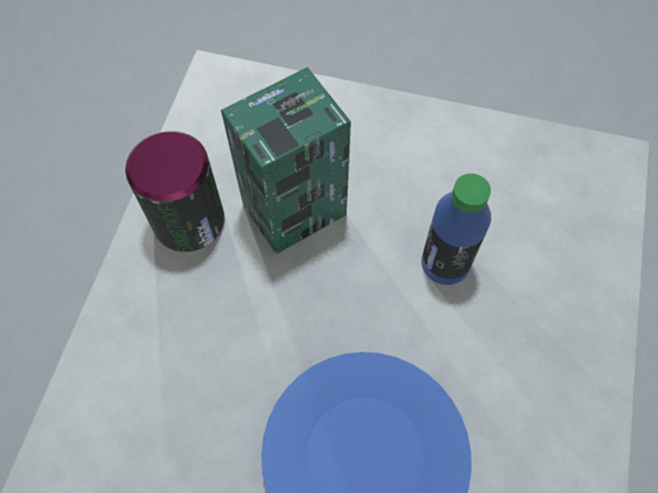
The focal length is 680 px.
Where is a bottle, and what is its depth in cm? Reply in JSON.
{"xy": [457, 230], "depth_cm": 57.3}
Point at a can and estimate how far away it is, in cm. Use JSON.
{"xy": [176, 190], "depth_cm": 58.8}
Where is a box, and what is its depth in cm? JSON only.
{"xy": [290, 158], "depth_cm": 55.0}
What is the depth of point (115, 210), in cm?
147.9
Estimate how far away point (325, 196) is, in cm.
64.1
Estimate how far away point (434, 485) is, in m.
0.577
